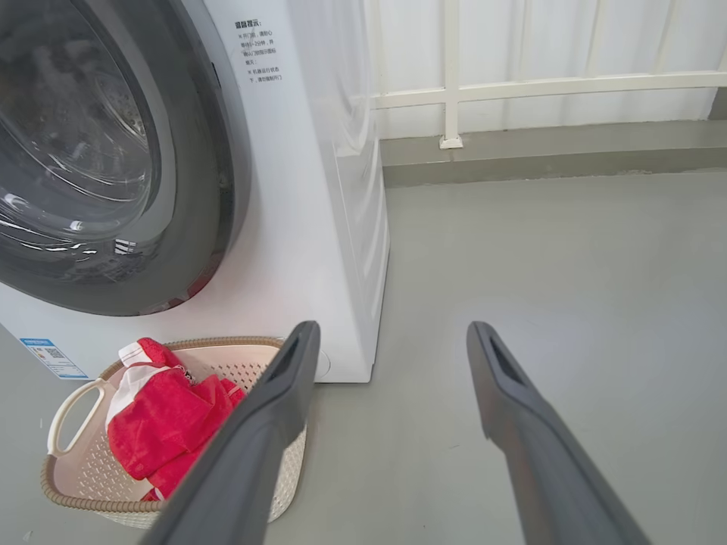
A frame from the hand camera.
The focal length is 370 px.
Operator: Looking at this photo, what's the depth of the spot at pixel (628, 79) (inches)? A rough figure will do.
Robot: 41 in.
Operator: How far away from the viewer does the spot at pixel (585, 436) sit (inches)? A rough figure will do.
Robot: 19 in.
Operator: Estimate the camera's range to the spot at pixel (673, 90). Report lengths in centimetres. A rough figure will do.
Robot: 113 cm.
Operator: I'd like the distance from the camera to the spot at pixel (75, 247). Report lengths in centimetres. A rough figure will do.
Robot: 45 cm.
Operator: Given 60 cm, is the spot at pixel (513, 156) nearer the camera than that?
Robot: Nope.
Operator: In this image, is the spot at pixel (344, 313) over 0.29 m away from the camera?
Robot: Yep.
